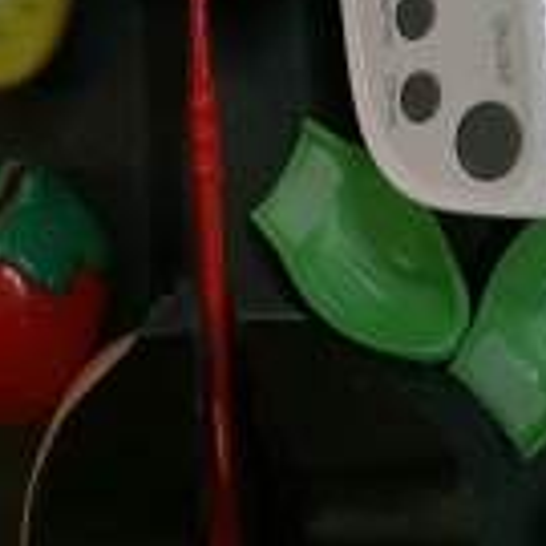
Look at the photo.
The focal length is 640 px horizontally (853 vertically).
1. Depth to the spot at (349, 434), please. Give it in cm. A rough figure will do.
approx. 9 cm
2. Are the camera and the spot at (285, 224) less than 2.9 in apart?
no
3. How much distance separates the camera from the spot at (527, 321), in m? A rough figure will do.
approx. 0.16 m
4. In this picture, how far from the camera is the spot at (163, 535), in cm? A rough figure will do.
approx. 7 cm
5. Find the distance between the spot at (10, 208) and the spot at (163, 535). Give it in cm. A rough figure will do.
approx. 9 cm
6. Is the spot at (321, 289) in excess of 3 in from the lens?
yes
